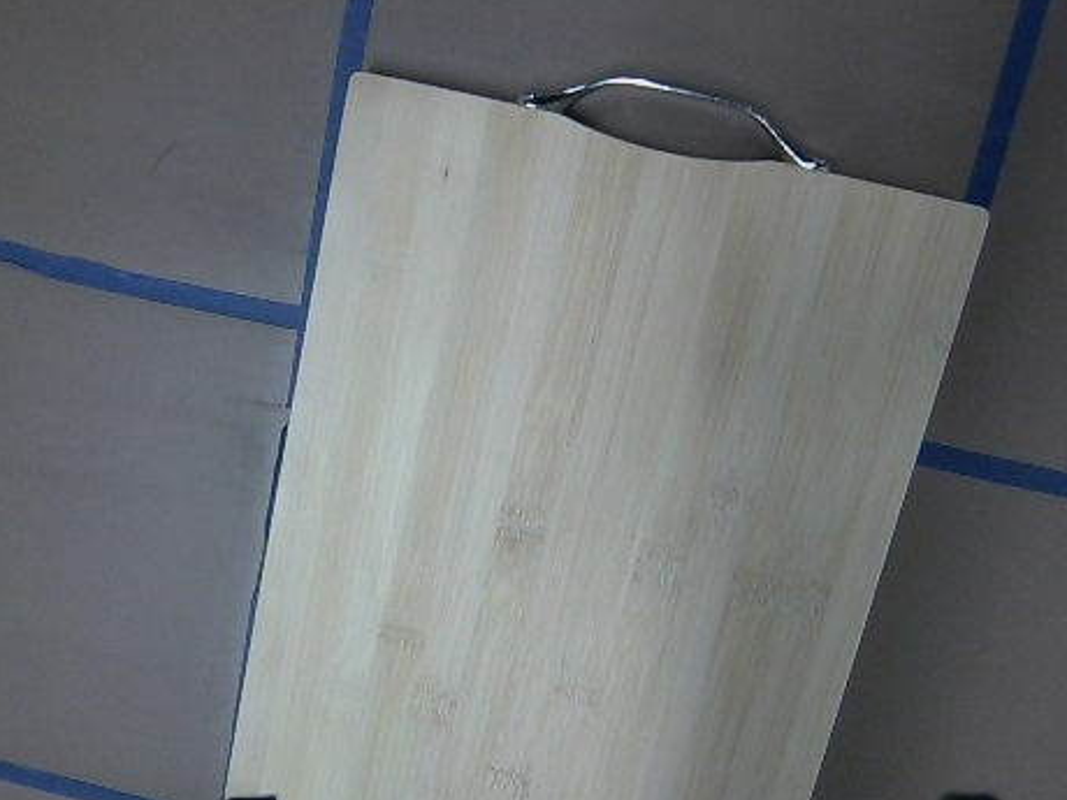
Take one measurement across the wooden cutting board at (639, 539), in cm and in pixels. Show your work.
Real span ≈ 23.9 cm
Edges: (287, 456), (871, 595)
Apparent span = √((871 − 287)² + (595 − 456)²) = 600 px
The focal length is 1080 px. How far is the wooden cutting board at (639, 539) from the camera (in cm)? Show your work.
Depth = focal length × real span / apparent span = 1080 × 23.9 / 600 = 43.0 cm
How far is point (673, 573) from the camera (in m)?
0.429
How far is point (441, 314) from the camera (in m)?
0.419
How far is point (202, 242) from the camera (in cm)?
43.5
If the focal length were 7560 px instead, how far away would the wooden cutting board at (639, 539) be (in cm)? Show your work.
Depth = focal length × real span / apparent span = 7560 × 23.9 / 600 = 301.1 cm
